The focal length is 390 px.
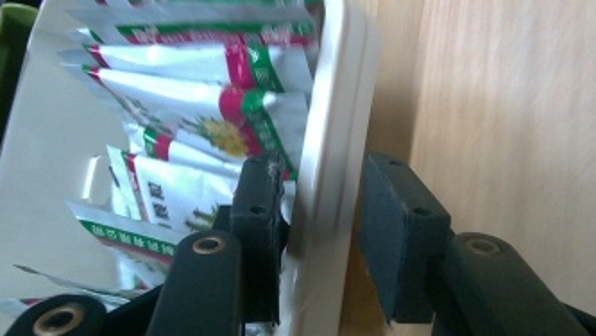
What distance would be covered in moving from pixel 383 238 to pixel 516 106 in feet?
0.222

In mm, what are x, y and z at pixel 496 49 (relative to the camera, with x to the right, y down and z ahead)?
(64, -39, 128)

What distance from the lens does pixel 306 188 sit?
0.087m

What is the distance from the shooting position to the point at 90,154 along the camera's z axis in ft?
0.654

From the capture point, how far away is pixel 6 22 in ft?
0.557

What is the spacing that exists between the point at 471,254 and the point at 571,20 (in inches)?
3.37

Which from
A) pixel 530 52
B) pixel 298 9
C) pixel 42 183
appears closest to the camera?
pixel 298 9

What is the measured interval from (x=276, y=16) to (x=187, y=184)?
6.1 centimetres

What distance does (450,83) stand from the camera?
13.9 centimetres

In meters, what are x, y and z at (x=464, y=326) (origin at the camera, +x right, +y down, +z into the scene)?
(0.026, 0.025, 0.061)

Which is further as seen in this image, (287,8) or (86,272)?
(86,272)

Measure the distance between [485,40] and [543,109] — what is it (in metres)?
0.032

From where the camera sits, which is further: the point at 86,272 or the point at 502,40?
the point at 86,272

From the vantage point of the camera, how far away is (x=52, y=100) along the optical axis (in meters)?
0.188

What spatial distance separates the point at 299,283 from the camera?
8.6 centimetres

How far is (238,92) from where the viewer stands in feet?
0.350

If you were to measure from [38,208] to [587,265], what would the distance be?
0.216 metres

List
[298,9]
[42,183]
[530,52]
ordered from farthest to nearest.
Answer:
1. [42,183]
2. [530,52]
3. [298,9]

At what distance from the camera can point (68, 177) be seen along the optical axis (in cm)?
19.3

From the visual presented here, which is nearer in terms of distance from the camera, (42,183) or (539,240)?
(539,240)

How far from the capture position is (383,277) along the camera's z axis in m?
0.084

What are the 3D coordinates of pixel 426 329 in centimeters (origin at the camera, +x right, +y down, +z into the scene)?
(4.2, 5.3, 12.7)

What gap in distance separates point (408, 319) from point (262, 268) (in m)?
0.032
